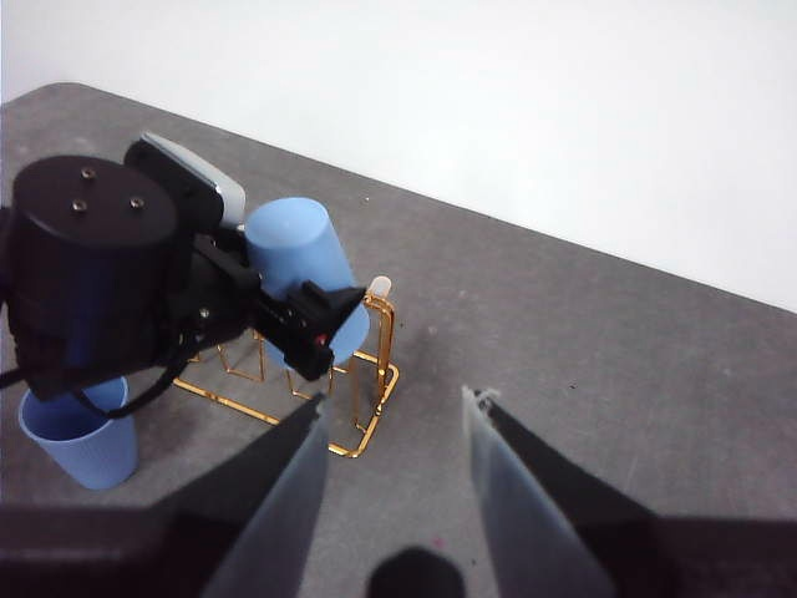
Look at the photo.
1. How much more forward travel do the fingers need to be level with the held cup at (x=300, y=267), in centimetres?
19.6
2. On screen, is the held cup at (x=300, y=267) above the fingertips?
yes
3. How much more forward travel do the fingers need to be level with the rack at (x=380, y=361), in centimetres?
37.2
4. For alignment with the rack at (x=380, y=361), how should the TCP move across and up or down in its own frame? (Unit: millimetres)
26 left / 185 down
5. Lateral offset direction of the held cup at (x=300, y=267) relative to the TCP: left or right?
left
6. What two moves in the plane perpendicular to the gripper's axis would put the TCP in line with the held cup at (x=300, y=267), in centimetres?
6.2 left / 2.9 down
